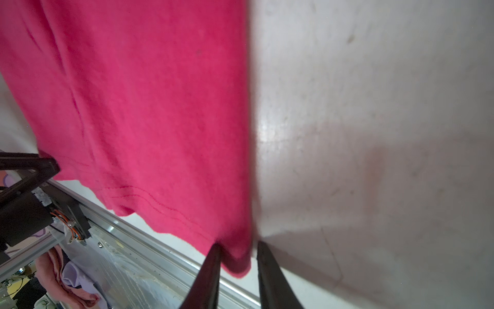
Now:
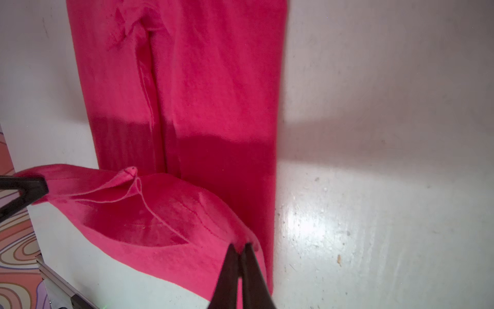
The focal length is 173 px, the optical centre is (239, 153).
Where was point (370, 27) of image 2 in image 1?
out of view
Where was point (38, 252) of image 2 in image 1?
out of view
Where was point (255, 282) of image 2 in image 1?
on the gripper
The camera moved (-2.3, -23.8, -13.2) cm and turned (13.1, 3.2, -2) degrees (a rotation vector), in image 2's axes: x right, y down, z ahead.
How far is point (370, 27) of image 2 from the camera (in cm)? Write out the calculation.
Match in image 1: out of view, so can't triangulate
Estimated depth: about 9.6 cm
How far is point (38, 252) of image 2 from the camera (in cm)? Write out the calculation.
Match in image 1: out of view, so can't triangulate
Estimated depth: about 50.8 cm
